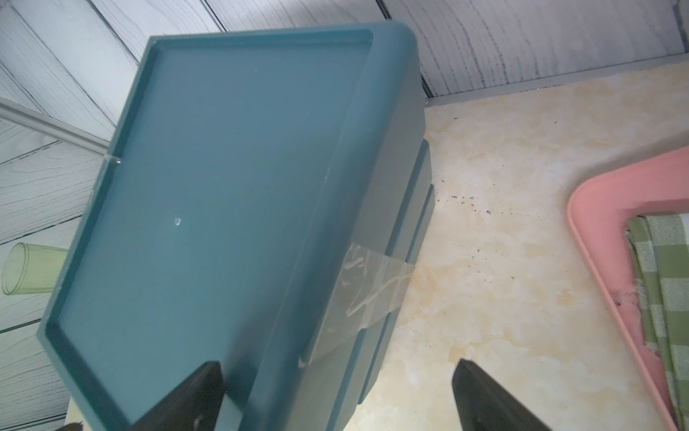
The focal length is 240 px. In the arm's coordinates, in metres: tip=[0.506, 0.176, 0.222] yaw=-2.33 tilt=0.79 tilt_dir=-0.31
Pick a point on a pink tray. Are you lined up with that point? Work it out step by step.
Pink tray: at (611, 199)
Going straight down, the gripper lands at: (413, 314)
Gap right in the image ~ 0.187 m
Gap up in the image ~ 0.105 m
Image right, in the arm's axes = (cos(yaw), sin(yaw)) = (cos(-2.33), sin(-2.33)) = (-0.688, -0.725)
Image up, in the arm's axes = (-sin(yaw), cos(yaw)) = (0.725, -0.688)
Move = gap right * image right + gap up * image up = 0.187 * (-0.688, -0.725) + 0.105 * (0.725, -0.688) = (-0.053, -0.208) m
Goal = tip + move = (0.506, 0.176) + (-0.053, -0.208) = (0.453, -0.032) m
Distance to move = sqrt((-0.053)**2 + (-0.208)**2) = 0.215 m
Lined up (within 0.02 m)? 0.215 >= 0.02, so no
